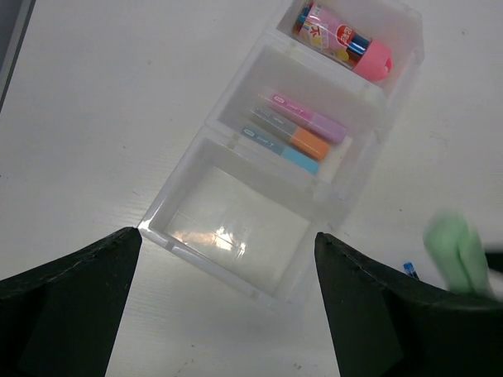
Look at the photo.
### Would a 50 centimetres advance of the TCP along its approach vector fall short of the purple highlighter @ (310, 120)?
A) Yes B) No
B) No

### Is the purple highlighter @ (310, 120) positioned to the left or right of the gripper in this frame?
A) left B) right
B) right

